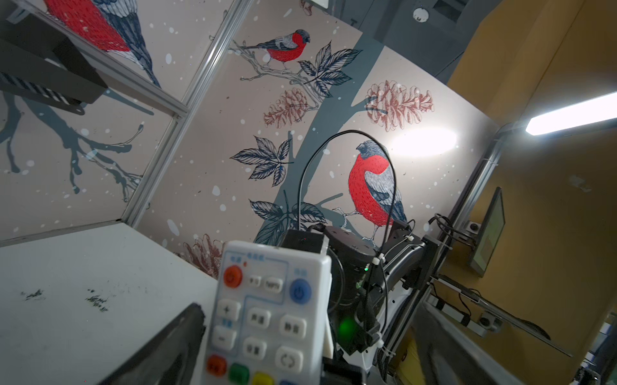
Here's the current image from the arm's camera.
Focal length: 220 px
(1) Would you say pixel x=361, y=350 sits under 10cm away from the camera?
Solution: No
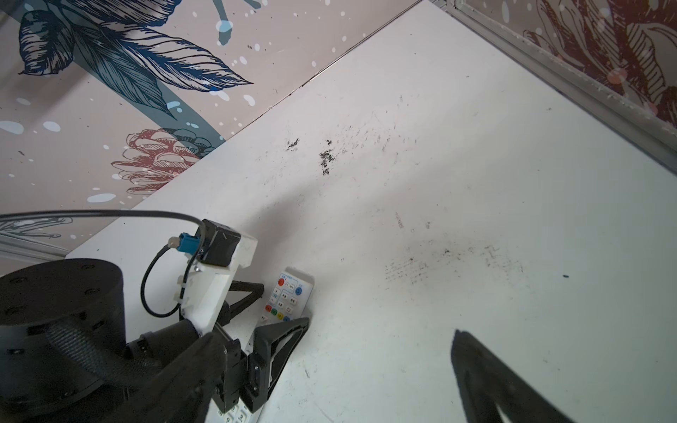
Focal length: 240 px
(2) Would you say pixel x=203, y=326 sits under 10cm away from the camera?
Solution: No
